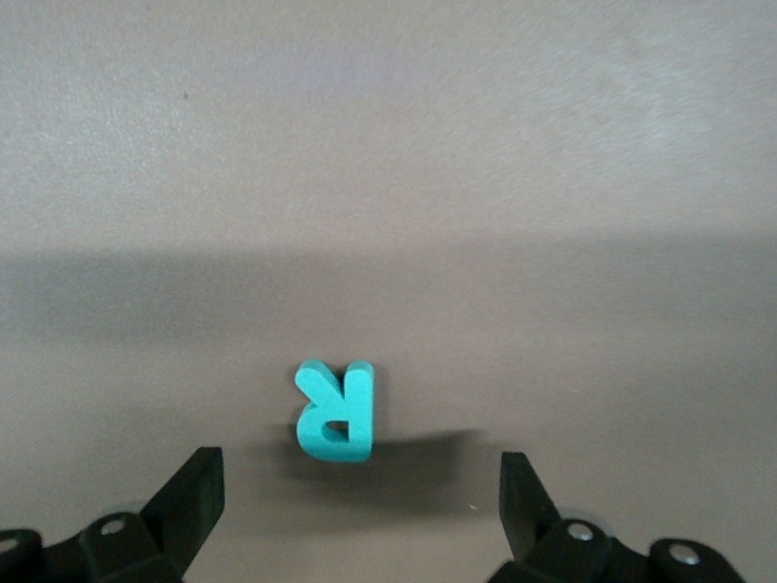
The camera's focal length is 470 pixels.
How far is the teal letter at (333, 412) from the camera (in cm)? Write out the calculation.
Physical size ≈ 2.9 cm
Endpoints: (332, 460), (334, 375)
Apparent size = √((334 − 332)² + (460 − 375)²) = 85 px
Distance from the camera = focal length × physical size ÷ apparent size = 470 × 2.9 ÷ 85 = 16.0 cm
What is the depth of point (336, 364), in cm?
15.9
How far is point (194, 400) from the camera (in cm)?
16.1
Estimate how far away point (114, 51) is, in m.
0.139
